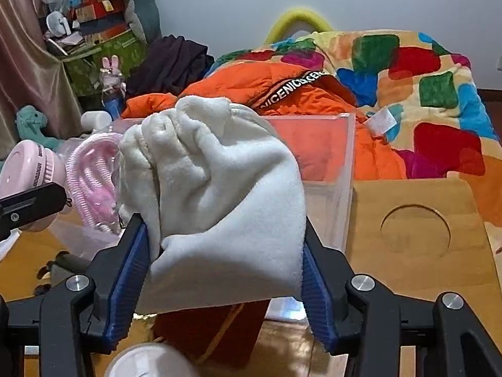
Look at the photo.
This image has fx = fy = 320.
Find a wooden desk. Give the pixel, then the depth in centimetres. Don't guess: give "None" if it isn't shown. (418, 264), 21 cm
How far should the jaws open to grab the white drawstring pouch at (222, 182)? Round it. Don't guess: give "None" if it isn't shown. 7 cm
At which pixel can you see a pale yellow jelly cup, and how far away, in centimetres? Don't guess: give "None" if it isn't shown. None
